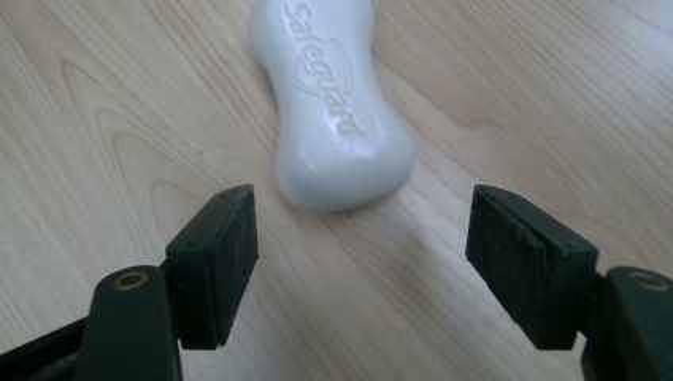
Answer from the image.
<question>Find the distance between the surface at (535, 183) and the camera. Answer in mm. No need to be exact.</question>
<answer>142</answer>
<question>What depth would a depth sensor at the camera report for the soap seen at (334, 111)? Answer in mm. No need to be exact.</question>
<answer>120</answer>
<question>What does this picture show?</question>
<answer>A white bar of Safeguard soap lies on a light wood-grain surface, with two black gripper jaws reaching in from the lower left and lower right.</answer>
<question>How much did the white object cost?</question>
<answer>The photo can't tell that.</answer>
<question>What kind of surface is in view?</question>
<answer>A light wood-grain surface.</answer>
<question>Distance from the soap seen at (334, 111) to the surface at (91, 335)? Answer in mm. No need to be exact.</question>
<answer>92</answer>
